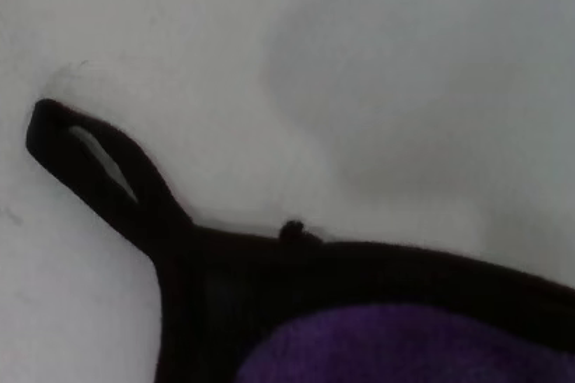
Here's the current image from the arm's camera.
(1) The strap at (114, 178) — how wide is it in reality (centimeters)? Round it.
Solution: Something like 2cm.
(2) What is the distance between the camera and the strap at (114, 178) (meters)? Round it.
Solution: The depth is 0.21m.
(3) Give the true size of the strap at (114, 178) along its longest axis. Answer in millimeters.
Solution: I'd guess 47mm.
